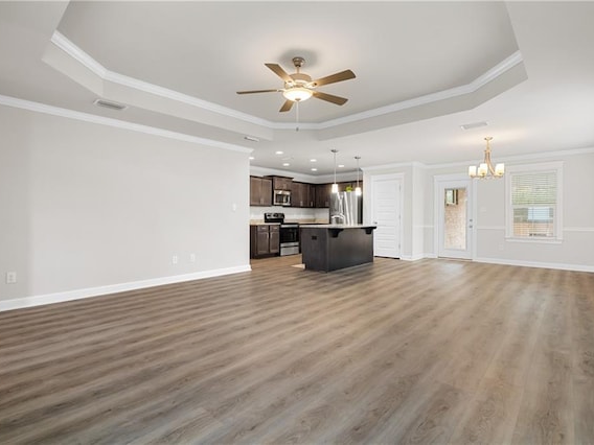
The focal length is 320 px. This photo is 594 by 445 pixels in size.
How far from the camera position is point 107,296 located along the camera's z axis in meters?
4.47

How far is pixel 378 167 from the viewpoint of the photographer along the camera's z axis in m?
9.11

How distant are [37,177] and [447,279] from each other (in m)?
6.44

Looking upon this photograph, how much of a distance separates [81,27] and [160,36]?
0.69 meters

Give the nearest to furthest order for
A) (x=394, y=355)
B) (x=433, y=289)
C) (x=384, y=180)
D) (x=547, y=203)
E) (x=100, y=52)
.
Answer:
(x=394, y=355), (x=100, y=52), (x=433, y=289), (x=547, y=203), (x=384, y=180)

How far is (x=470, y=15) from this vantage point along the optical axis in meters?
2.76

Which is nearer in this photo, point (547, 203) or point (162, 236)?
point (162, 236)

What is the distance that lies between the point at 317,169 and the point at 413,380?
8.20 m

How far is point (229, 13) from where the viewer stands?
270 centimetres

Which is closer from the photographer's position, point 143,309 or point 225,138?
point 143,309

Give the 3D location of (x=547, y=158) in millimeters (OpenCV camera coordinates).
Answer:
(5427, -1397, 7264)

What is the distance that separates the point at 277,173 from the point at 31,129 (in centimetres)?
681

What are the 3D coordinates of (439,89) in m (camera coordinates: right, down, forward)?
(1.89, -1.77, 4.39)

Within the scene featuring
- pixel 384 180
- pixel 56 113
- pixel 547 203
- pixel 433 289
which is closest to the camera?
pixel 56 113

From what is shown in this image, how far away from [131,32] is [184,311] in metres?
2.94

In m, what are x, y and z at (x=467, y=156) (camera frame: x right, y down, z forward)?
(3.93, -1.53, 7.63)

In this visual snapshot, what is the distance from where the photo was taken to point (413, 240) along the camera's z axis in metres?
8.48

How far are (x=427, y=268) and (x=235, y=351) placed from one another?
543 cm

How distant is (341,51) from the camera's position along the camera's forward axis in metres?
3.35

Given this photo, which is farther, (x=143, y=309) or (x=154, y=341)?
(x=143, y=309)

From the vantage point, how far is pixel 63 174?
421 centimetres

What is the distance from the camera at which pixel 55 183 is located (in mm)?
4144

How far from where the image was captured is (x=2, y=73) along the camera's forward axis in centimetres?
312
